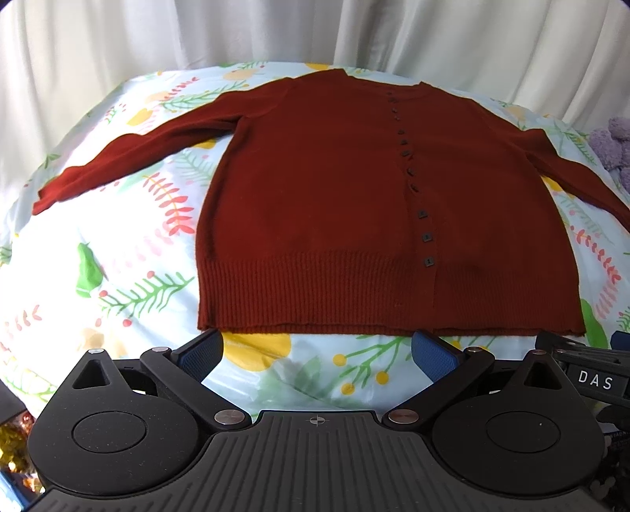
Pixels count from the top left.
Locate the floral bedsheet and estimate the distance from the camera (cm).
130,252, 28.9 centimetres

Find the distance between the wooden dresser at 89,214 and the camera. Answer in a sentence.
I can't tell, because I don't see any wooden dresser.

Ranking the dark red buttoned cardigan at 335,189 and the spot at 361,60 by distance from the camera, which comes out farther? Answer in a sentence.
As for the dark red buttoned cardigan at 335,189 and the spot at 361,60, the farther away is the spot at 361,60.

